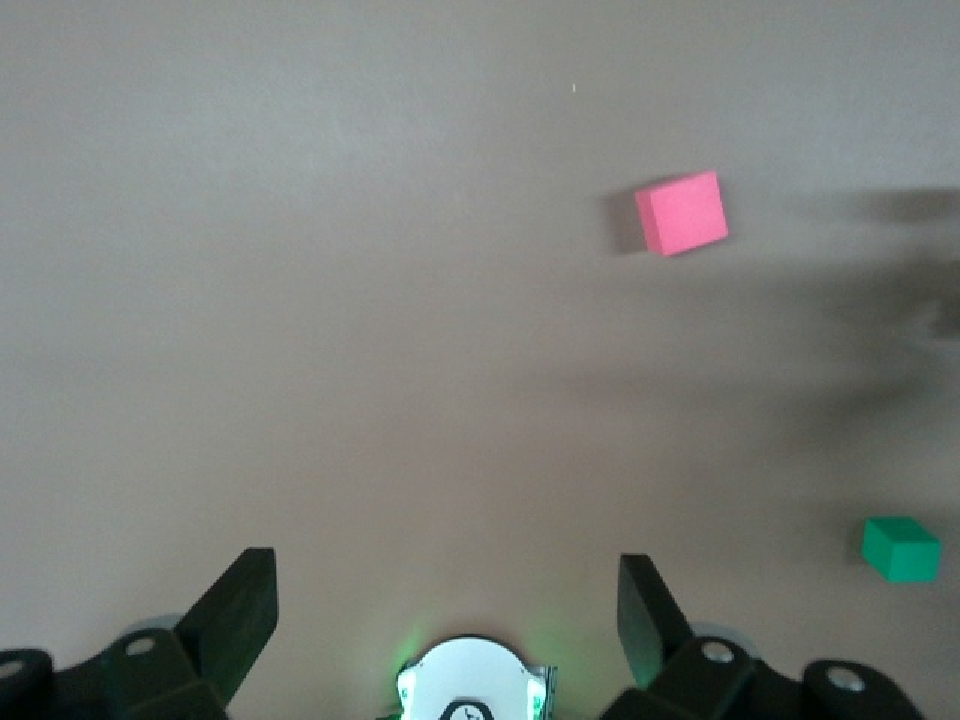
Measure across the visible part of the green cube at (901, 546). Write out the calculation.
Real size ≈ 7.0 cm
Opposite edges: (901, 518), (901, 582)
Size in pixels = 582 − 518 = 64 px
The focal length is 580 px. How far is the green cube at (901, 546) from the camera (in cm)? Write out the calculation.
Depth = focal length × real size ÷ size in pixels = 580 × 7.0 ÷ 64 = 63.4 cm
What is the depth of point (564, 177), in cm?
56.9
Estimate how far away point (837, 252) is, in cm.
58.0
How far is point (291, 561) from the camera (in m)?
0.70
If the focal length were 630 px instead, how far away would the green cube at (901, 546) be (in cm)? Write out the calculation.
Depth = focal length × real size ÷ size in pixels = 630 × 7.0 ÷ 64 = 68.9 cm
